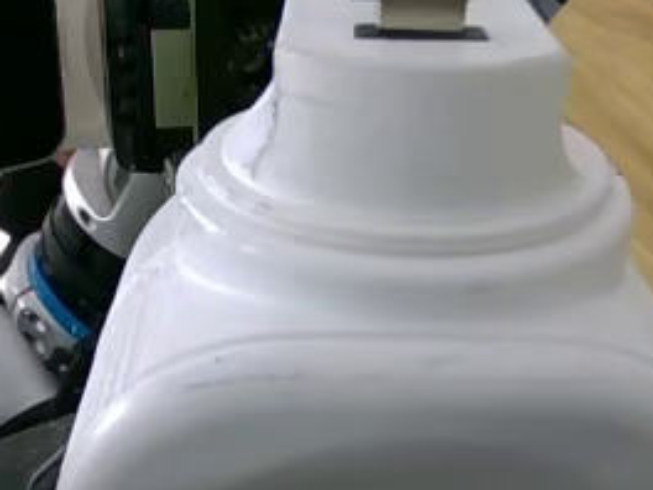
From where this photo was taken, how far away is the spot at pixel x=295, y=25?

7.9 cm.

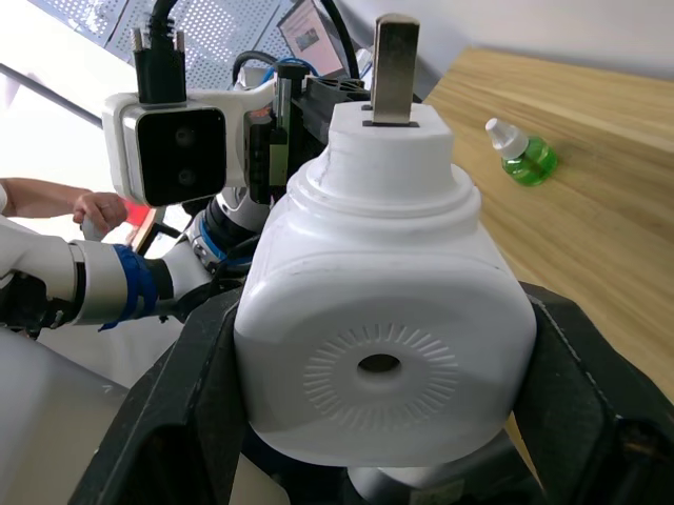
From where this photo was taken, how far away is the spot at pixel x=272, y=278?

6.9 cm.

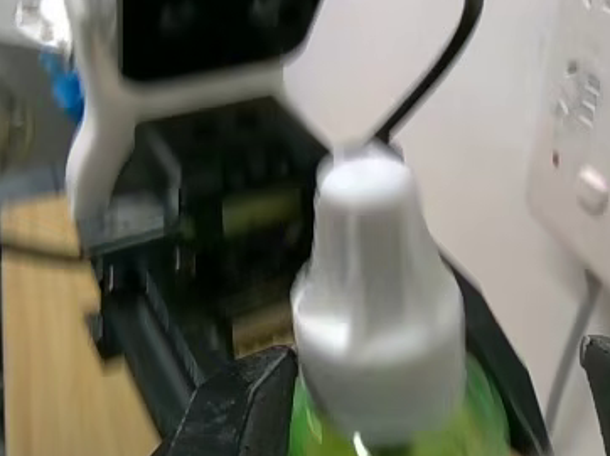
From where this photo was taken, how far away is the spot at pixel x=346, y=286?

9.3 cm.

